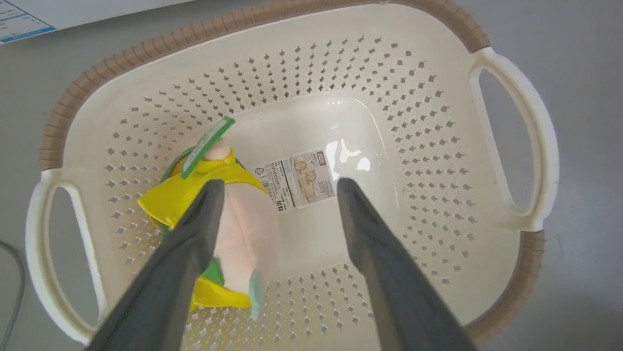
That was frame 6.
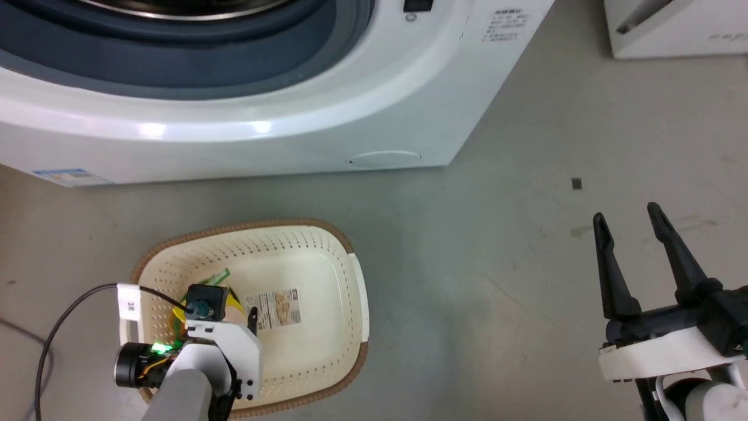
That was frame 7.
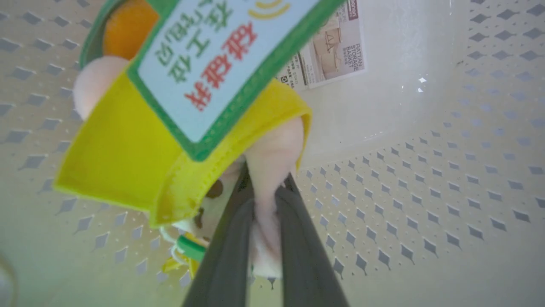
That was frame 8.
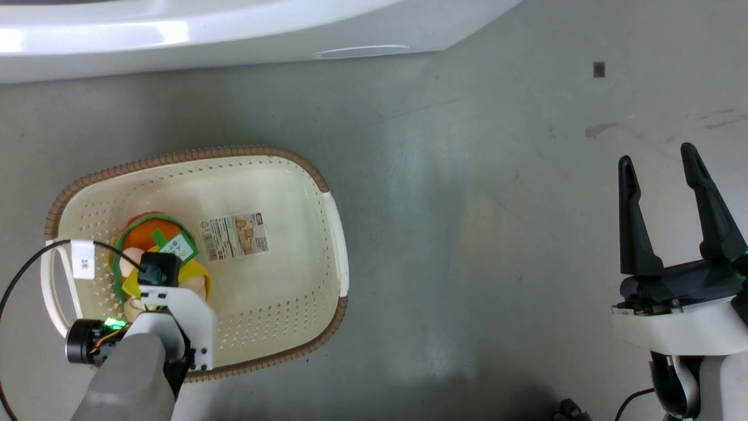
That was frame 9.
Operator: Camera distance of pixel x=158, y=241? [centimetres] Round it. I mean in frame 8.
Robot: around 13 centimetres
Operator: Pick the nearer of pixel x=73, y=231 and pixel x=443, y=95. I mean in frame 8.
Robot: pixel x=73, y=231
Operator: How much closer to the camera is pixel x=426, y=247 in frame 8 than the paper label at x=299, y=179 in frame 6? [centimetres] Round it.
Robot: 21 centimetres
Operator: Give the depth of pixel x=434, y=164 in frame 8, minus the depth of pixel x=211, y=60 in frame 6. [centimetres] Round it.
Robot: -5 centimetres
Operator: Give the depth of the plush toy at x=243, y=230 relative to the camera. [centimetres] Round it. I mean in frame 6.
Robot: around 17 centimetres
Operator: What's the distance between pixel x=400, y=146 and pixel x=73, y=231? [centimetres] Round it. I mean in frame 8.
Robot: around 23 centimetres
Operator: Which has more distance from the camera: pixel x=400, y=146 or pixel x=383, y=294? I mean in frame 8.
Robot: pixel x=400, y=146
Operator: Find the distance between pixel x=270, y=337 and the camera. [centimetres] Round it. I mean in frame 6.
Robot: around 23 centimetres
